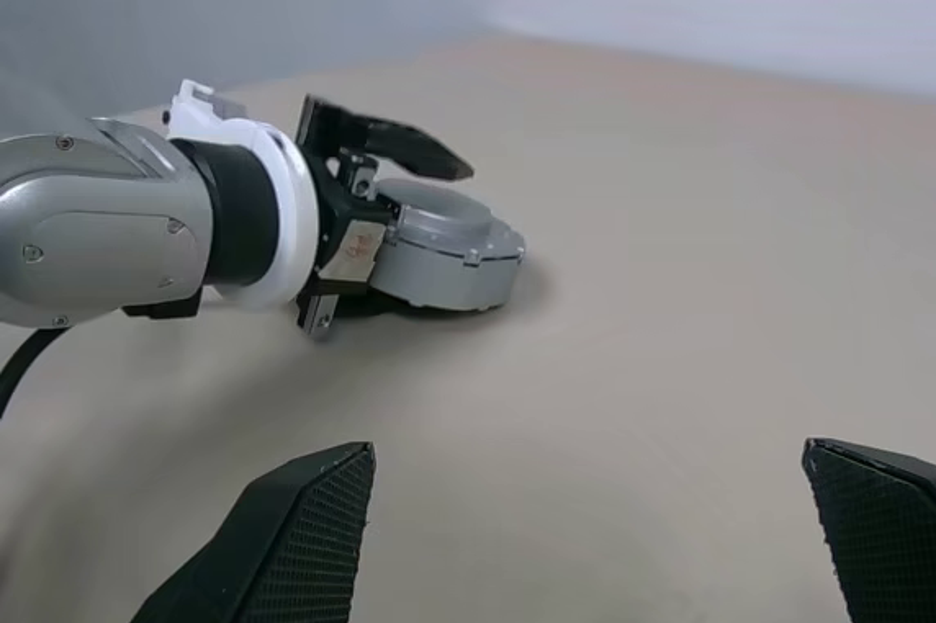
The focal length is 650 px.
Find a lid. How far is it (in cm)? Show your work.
Pixel: (445, 250)
Opposite edges: (385, 239), (521, 258)
Size in the image = sqrt((521 - 385)**2 + (258 - 239)**2) = 137 px
Real size ~ 6.0 cm
Depth = focal length * real size / size in the image = 650 * 6.0 / 137 = 28.5 cm
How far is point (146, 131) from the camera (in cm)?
19.1
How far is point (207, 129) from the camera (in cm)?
23.0
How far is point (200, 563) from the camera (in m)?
0.066
